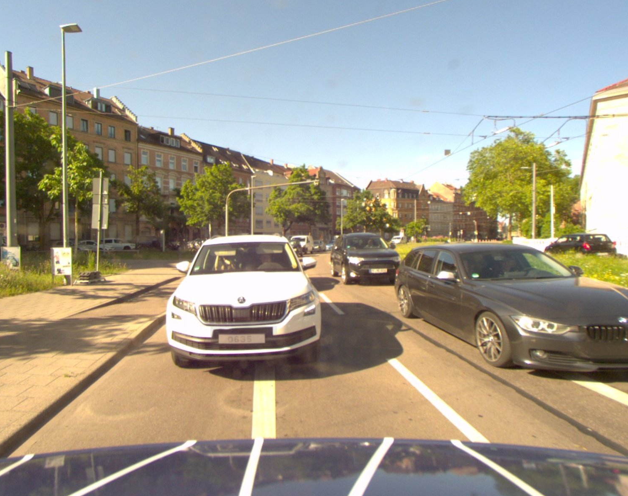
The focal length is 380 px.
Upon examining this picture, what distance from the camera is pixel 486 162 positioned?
6169cm

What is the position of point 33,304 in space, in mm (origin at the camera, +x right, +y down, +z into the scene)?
(-7055, 1413, 8673)

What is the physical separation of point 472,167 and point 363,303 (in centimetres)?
5857

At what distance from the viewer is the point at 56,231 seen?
43.1 meters

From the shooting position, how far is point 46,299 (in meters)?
9.48

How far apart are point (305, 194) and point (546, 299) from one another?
5427 cm

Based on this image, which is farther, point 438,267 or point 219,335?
point 438,267

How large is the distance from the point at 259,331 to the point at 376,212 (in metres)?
78.6

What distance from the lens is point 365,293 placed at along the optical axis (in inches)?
454

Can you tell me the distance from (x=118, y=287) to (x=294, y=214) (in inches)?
1754

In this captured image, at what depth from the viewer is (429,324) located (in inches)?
248

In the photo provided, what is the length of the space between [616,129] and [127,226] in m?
53.7

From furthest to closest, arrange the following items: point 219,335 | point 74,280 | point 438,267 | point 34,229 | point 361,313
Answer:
1. point 34,229
2. point 74,280
3. point 361,313
4. point 438,267
5. point 219,335

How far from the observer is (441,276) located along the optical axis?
6479mm

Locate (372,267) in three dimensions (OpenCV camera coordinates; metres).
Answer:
(1.65, 0.58, 11.81)

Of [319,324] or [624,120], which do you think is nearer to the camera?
[319,324]

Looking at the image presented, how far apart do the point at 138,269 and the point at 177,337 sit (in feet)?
58.8

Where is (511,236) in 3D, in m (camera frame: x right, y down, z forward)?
(29.86, -1.86, 64.63)

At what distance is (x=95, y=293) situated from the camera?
35.5 ft

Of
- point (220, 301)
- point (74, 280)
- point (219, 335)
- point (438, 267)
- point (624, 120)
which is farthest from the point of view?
point (624, 120)

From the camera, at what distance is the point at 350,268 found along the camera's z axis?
11998mm

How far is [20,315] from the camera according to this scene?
24.2 ft

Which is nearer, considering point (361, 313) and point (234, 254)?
point (234, 254)
